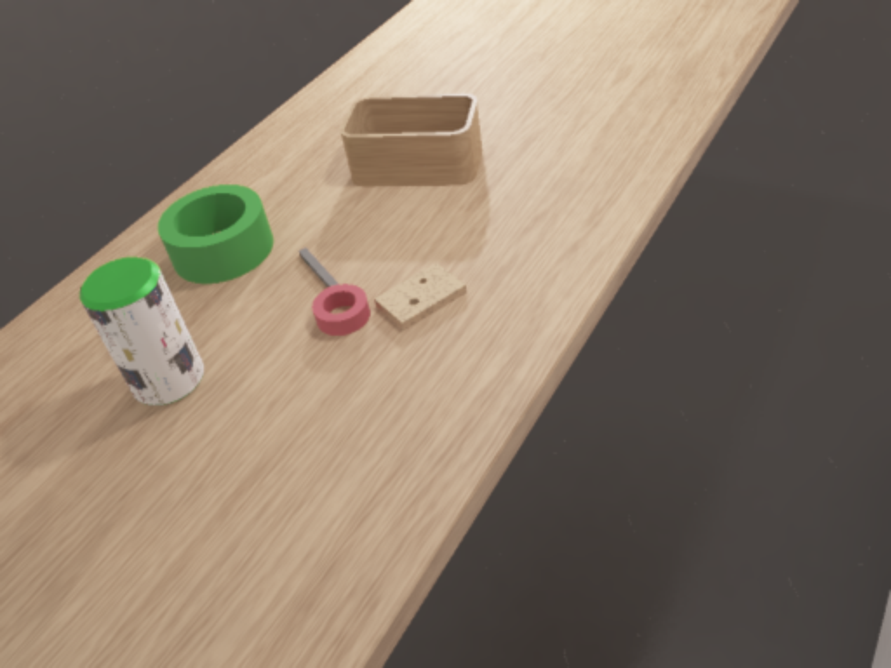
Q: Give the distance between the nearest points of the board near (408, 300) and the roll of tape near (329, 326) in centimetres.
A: 0.6 centimeters
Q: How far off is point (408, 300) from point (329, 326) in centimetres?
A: 7.7 centimeters
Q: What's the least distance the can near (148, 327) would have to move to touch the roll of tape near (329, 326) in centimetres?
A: 11.0 centimeters
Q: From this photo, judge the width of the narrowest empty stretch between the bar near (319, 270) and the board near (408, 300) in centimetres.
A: 4.4 centimeters
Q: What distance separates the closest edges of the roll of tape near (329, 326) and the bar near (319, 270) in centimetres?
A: 0.8 centimeters
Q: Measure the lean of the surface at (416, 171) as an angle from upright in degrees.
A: 0 degrees
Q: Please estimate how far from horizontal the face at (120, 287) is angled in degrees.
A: 0 degrees
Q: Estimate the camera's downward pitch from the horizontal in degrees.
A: 43 degrees
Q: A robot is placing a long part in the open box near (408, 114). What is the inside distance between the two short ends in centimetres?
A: 13.7 centimeters
